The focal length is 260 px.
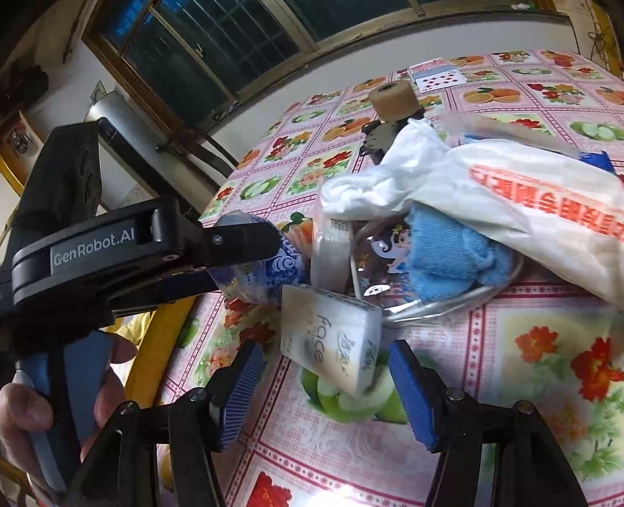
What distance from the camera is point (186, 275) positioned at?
0.179 meters

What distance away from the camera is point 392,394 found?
11.8 cm

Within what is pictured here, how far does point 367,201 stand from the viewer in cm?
12.5

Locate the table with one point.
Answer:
[547, 407]

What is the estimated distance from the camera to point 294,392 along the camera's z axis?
0.151 metres

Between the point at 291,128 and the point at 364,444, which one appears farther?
the point at 291,128

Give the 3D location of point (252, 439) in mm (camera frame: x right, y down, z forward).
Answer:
(-43, 126, 140)

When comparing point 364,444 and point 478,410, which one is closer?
point 478,410

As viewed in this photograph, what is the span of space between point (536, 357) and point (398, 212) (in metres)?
0.108

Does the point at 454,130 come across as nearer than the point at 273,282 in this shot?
Yes

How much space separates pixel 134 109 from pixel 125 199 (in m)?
0.758

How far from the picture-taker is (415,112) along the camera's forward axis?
0.156 meters

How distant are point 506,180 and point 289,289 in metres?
0.129

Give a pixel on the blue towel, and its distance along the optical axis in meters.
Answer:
(451, 256), 0.086 meters

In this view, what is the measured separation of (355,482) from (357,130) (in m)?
0.419

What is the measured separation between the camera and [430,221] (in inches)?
3.36

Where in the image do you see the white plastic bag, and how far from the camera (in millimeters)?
(526,206), 69 millimeters

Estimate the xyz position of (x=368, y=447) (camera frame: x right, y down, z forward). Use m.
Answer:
(0.029, 0.101, 0.104)

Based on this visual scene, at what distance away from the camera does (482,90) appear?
0.880 ft

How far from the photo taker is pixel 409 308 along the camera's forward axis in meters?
0.122
